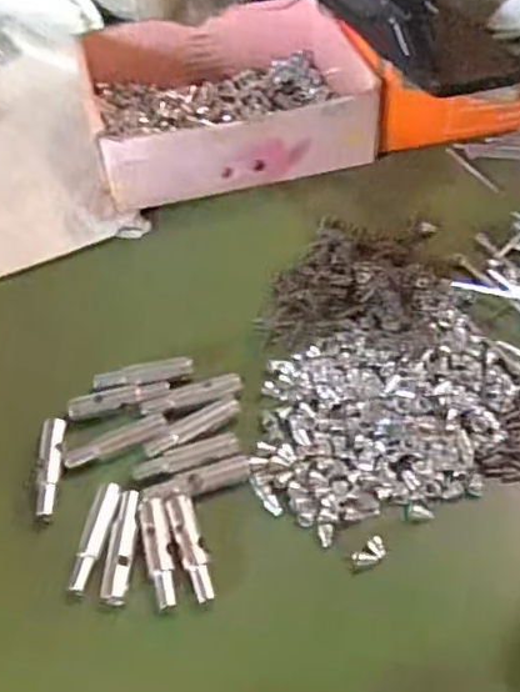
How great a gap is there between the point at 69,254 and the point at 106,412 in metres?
0.121

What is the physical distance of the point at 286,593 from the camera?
0.306 meters

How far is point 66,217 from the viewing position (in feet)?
1.466

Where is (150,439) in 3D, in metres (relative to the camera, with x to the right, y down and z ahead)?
(-0.054, 0.046, 0.348)

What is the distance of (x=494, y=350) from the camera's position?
368 millimetres

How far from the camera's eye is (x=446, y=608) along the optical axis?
29.7 centimetres

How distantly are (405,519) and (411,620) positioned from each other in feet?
0.146

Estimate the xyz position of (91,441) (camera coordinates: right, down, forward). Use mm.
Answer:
(-83, 47, 349)

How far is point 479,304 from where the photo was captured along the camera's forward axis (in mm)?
395

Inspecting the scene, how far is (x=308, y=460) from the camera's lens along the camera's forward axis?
33.8cm

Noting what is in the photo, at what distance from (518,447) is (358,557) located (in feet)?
0.318

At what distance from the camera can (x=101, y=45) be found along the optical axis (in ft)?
1.630

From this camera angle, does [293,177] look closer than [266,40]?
Yes

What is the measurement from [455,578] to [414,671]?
0.043m

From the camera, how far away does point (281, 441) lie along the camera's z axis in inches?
13.60

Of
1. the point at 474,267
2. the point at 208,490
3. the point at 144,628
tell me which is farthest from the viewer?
the point at 474,267

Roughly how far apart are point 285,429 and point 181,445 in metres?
0.052

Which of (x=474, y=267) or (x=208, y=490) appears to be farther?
(x=474, y=267)

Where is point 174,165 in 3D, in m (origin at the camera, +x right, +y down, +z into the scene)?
(-0.051, -0.107, 0.426)

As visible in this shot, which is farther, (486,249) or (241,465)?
(486,249)

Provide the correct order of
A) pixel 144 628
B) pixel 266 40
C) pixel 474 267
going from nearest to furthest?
pixel 144 628
pixel 474 267
pixel 266 40

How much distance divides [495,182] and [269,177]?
0.474 ft

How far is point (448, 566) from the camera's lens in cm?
30.7
